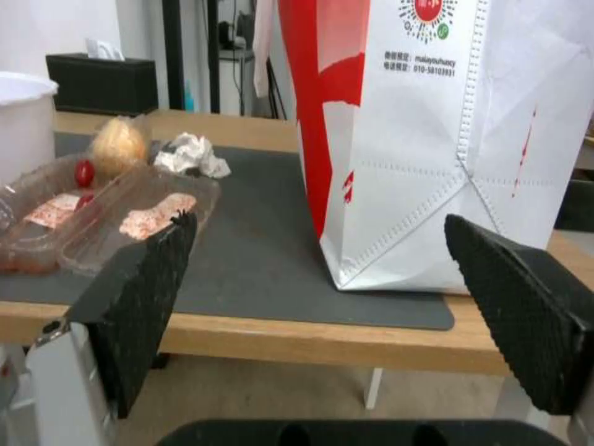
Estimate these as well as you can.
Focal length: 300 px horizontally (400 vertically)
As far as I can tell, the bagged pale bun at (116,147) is 453 mm from the camera.
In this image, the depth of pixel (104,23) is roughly 782 mm.
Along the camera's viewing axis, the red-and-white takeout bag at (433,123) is 259 mm out.
